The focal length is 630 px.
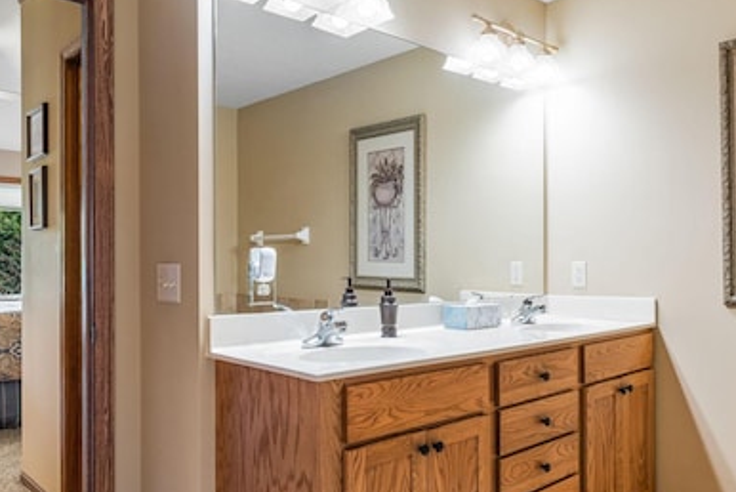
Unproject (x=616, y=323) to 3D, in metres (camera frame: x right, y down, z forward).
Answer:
(1.08, 0.34, 2.66)

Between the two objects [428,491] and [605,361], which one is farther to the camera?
[605,361]

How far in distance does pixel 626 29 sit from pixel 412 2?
3.29ft

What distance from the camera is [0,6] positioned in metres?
3.61

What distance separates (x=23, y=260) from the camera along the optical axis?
3317 millimetres

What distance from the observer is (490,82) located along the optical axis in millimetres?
2908

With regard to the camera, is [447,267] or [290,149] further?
[447,267]

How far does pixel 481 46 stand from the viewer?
2763 mm

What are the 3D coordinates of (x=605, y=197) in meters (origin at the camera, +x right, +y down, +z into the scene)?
(1.08, -0.22, 2.80)

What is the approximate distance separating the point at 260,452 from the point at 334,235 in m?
0.91

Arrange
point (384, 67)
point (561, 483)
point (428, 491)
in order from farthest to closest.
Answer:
point (384, 67)
point (561, 483)
point (428, 491)

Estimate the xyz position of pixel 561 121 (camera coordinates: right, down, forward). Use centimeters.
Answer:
(93, -60, 300)

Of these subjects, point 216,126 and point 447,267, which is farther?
point 447,267

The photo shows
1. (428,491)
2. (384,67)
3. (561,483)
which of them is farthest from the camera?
(384,67)

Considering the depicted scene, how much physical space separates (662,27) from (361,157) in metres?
1.42

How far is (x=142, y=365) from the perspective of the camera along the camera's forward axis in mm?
2203

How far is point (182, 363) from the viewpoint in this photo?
6.45 feet

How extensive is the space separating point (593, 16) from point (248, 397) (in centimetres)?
233

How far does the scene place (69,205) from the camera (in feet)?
8.86

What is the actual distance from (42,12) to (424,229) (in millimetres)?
2062

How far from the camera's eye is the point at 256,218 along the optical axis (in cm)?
209

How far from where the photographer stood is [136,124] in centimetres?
224

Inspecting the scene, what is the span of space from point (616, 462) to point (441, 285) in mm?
988
